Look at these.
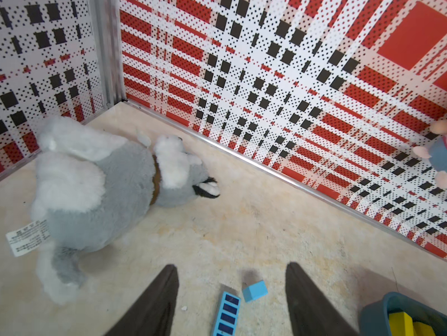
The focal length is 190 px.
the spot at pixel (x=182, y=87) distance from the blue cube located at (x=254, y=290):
424mm.
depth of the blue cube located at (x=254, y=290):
282mm.
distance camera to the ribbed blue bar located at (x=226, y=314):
265mm.
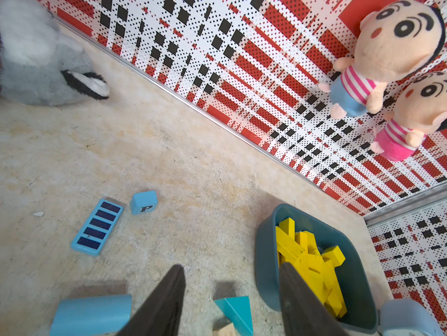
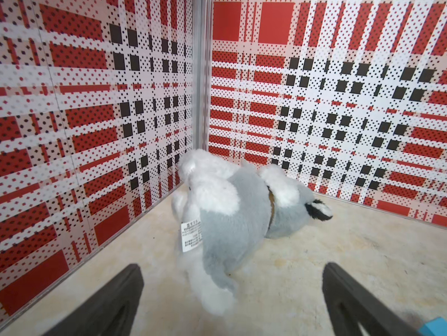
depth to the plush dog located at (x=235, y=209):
221mm.
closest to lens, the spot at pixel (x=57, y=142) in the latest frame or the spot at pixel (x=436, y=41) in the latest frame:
The spot at pixel (x=57, y=142) in the latest frame.
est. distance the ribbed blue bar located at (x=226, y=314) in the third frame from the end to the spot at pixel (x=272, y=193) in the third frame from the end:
262mm.
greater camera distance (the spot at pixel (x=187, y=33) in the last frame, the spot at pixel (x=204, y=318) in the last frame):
The spot at pixel (x=187, y=33) in the last frame.
